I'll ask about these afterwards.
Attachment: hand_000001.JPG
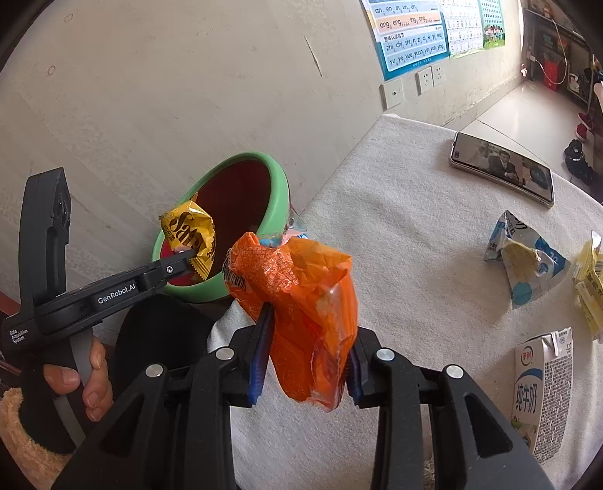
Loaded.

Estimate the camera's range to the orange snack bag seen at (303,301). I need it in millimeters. 92 millimetres
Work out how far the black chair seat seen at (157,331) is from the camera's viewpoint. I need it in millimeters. 210 millimetres
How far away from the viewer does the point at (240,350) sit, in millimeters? 82 millimetres
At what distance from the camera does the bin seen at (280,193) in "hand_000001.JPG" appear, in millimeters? 278 millimetres
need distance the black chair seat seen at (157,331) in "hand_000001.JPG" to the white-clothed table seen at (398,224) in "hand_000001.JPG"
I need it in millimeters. 288 millimetres
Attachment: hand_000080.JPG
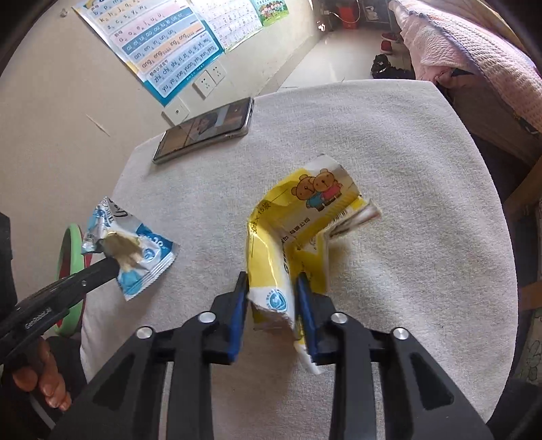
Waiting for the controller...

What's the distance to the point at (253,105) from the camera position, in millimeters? 239 millimetres
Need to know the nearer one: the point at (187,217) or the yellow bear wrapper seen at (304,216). the yellow bear wrapper seen at (304,216)
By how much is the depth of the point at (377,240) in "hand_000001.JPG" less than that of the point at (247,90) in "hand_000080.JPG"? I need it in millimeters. 607 millimetres
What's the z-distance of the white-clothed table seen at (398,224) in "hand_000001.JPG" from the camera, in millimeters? 237 millimetres
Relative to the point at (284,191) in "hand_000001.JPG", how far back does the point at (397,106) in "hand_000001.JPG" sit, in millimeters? 321 millimetres
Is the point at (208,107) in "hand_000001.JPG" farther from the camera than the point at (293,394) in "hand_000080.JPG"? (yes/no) yes
